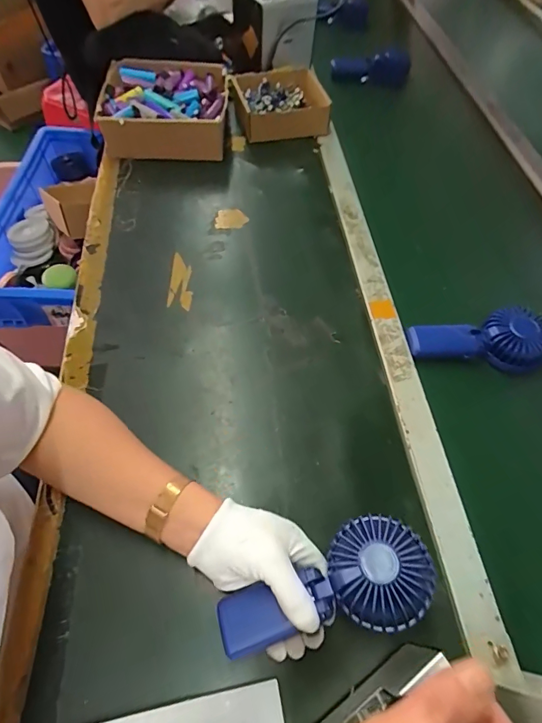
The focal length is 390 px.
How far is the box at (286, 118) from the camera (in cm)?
77.9
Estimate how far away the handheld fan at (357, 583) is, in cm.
32.9
